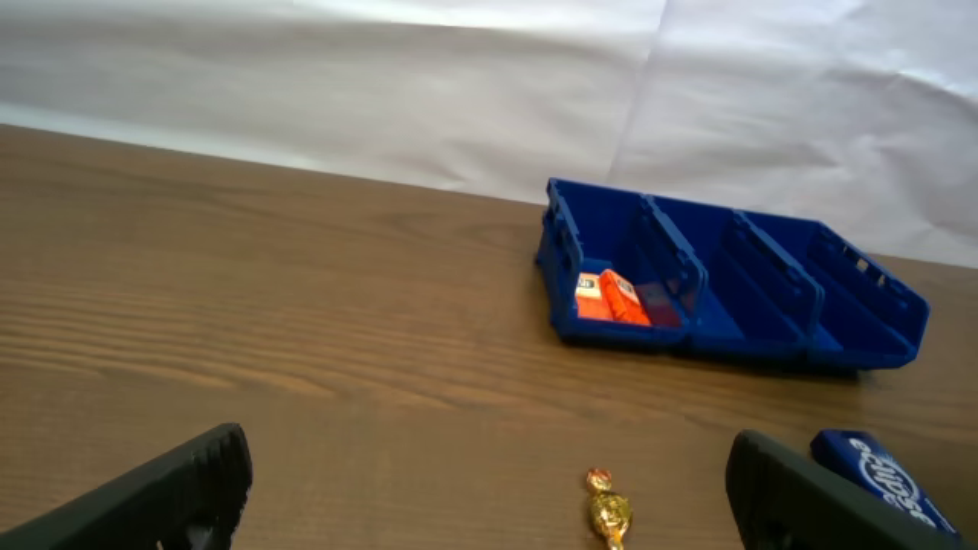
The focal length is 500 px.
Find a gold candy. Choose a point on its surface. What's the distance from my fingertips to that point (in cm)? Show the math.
Where the fingertips would meet: pixel (479, 459), depth ≈ 9.6 cm
Gold candy: pixel (608, 509), depth ≈ 26.6 cm
Ahead = object depth - fingertip depth = 26.6 - 9.6 = 17.0 cm
Right of the fingertips ≈ 7.0 cm
Down from the fingertips ≈ 9.0 cm
Distance = √(ahead² + right² + down²) = √(17.0² + 7.0² + 9.0²) = 20.5 cm
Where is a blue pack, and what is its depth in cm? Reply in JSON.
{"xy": [850, 452], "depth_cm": 31.9}
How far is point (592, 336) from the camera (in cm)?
39.1
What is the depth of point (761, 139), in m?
0.585
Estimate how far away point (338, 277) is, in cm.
42.6
